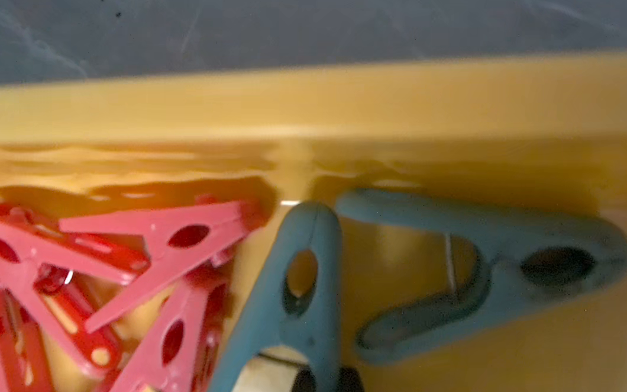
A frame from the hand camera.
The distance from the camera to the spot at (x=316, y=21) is 0.100 m.
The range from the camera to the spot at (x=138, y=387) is 0.109 m.
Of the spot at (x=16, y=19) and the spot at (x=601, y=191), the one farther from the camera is the spot at (x=16, y=19).
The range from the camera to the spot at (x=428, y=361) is 0.097 m.
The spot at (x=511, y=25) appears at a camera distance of 0.090 m.
